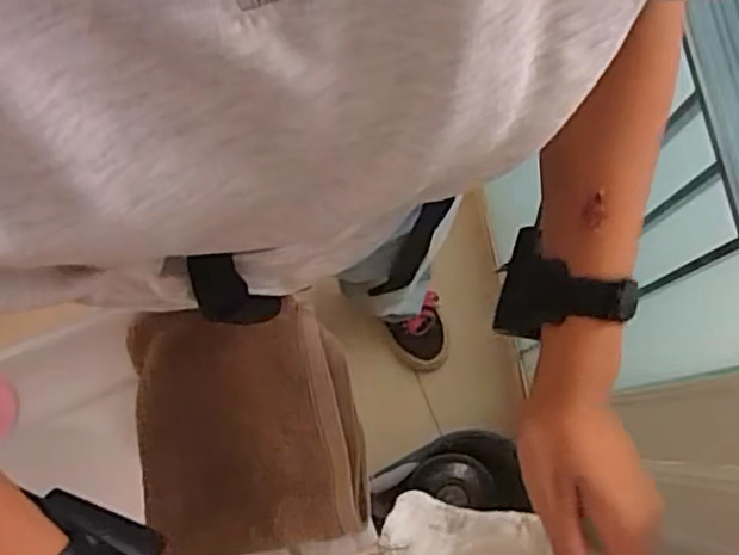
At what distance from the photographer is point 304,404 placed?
506 mm

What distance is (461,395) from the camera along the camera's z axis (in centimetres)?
136.4

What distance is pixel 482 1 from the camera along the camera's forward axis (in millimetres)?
226

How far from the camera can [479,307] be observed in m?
1.41

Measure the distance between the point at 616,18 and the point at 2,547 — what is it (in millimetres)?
340

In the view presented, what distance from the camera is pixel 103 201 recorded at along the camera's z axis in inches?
9.22

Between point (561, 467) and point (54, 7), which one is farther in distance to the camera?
point (561, 467)

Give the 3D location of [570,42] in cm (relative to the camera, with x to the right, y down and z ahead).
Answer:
(7.4, -8.7, 27.8)

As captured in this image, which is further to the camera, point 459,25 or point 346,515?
point 346,515

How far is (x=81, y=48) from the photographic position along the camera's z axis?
205 mm

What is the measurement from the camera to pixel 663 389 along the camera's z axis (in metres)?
0.66

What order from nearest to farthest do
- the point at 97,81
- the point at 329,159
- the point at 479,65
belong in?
the point at 97,81 < the point at 479,65 < the point at 329,159

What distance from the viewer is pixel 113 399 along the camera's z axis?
56.0 cm

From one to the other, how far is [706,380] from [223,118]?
1.678 feet

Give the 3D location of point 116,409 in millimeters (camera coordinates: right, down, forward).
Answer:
(-194, 102, 559)

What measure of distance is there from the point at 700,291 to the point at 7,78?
55.3cm

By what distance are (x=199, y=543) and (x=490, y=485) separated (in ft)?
2.74

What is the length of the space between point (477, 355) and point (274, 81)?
1.19m

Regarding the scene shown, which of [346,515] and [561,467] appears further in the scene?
[346,515]

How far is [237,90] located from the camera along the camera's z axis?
0.23m

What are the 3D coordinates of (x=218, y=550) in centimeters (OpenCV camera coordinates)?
(-10.6, 19.2, 51.1)

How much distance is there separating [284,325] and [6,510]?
0.22m

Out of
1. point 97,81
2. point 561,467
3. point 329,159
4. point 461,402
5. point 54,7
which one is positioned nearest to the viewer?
point 54,7
